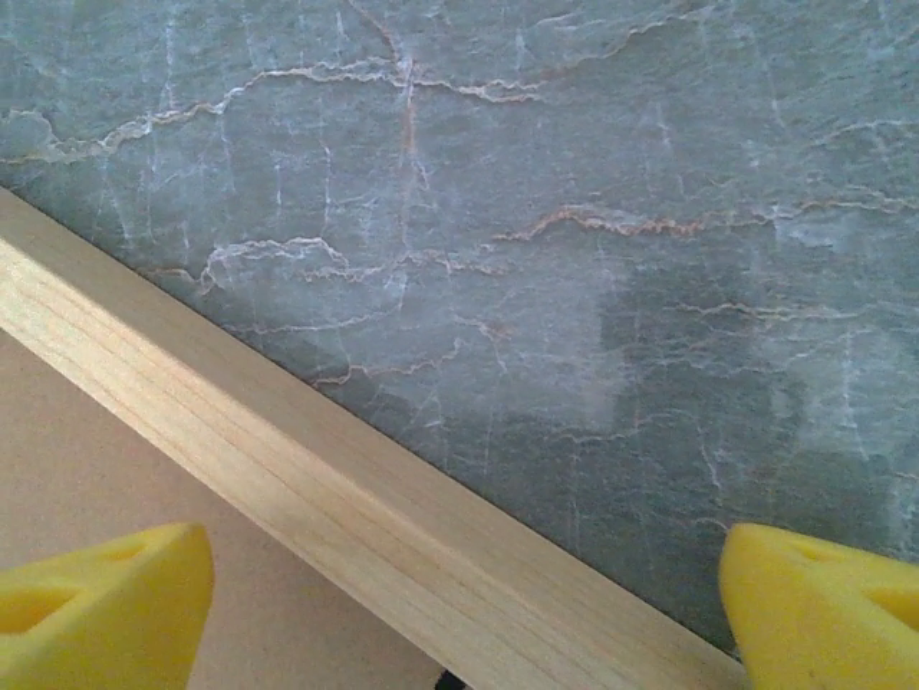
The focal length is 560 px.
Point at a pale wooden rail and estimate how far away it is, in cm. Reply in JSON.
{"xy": [496, 603], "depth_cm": 8.9}
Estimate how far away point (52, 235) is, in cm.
13.7
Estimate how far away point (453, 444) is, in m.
0.12
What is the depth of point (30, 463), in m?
0.14
